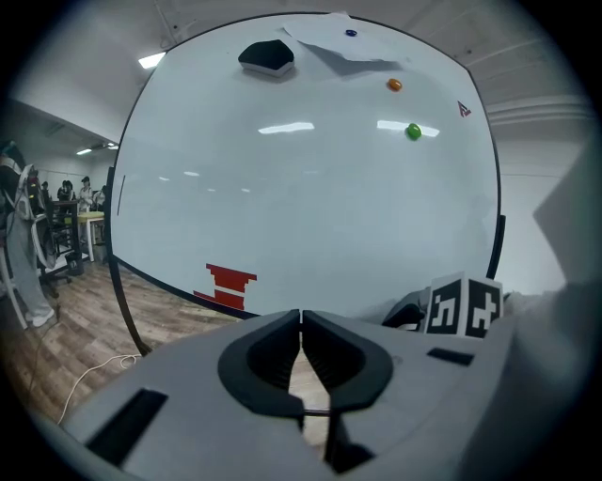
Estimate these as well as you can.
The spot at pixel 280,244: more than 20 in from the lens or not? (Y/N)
N
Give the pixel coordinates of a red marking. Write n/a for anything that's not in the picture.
229,285
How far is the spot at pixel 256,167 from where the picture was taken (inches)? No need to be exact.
approximately 8 in
